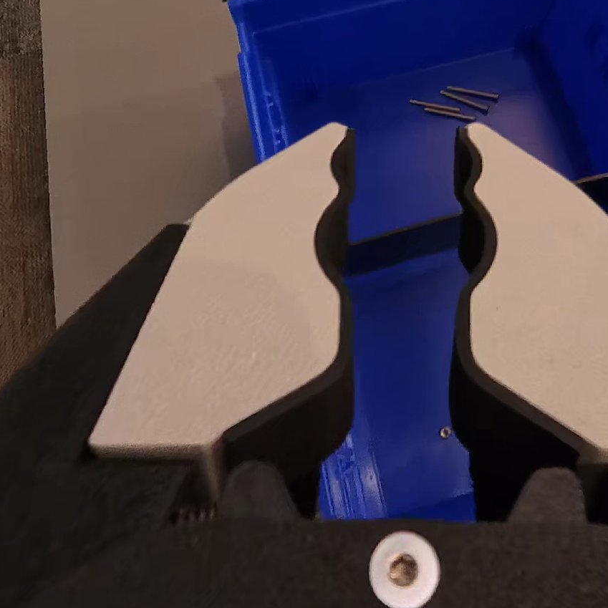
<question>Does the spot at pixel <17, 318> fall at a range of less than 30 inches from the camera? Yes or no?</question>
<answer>No</answer>
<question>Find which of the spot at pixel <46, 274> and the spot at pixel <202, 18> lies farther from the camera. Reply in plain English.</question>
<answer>Of the pair the spot at pixel <46, 274> and the spot at pixel <202, 18>, the one farther out is the spot at pixel <46, 274>.</answer>
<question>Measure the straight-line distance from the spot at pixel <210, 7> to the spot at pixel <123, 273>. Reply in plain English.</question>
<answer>The Euclidean distance from the spot at pixel <210, 7> to the spot at pixel <123, 273> measures 15.3 inches.</answer>
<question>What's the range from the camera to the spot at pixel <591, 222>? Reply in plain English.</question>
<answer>The image puts the spot at pixel <591, 222> at a depth of 3.5 inches.</answer>
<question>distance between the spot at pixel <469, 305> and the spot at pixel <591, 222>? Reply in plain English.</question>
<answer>The segment joining the spot at pixel <469, 305> and the spot at pixel <591, 222> has a length of 1.2 inches.</answer>
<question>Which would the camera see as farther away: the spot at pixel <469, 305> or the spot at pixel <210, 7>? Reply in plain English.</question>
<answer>Of the spot at pixel <469, 305> and the spot at pixel <210, 7>, the more remote from the camera is the spot at pixel <210, 7>.</answer>
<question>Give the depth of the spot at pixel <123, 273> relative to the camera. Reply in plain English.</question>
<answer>The spot at pixel <123, 273> lies at roughly 3.6 inches from the camera.</answer>
